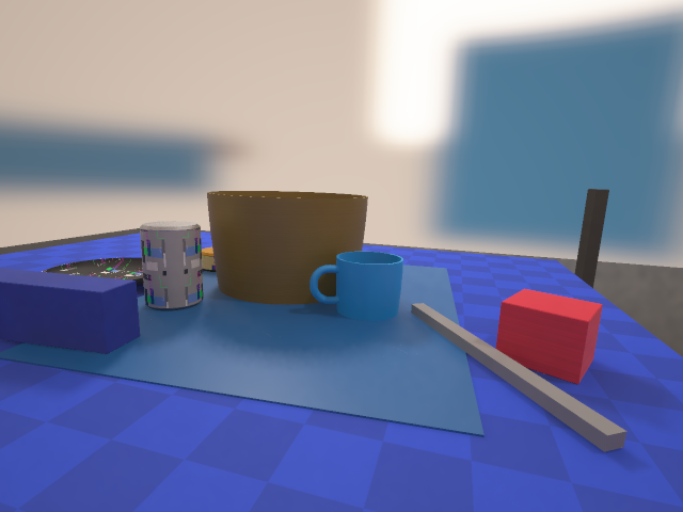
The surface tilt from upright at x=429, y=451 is 90 degrees.
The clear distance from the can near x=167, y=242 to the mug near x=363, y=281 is 154 millimeters.
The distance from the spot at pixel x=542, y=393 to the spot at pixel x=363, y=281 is 229 millimeters.
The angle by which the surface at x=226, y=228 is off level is 86 degrees.
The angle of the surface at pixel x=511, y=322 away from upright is 0 degrees.
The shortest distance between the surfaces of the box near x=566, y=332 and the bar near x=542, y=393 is 6 millimeters.
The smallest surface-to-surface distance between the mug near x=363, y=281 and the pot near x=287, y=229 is 9 millimeters.
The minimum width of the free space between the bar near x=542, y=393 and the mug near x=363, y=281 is 17 millimeters.
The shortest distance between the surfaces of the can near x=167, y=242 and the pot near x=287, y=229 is 24 millimeters.
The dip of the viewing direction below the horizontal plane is 11 degrees.
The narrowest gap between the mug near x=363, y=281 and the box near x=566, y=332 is 137 millimeters.
